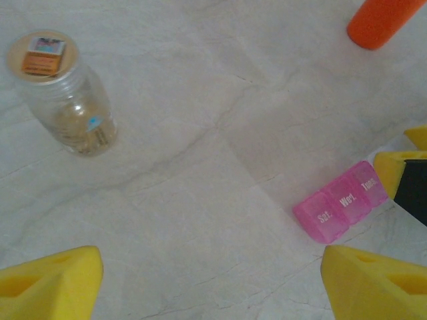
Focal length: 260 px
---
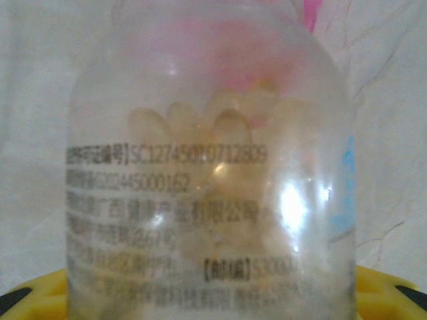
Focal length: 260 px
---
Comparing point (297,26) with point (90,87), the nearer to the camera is point (297,26).
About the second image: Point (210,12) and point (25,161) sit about 14.3cm from each other.
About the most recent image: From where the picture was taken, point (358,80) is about 10.5cm away.
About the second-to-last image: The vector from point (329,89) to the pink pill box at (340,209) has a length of 14.6cm.
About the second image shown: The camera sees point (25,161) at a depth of 16.4cm.
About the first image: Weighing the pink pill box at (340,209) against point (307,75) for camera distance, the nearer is the pink pill box at (340,209).
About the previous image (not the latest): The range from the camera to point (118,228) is 21.2cm.
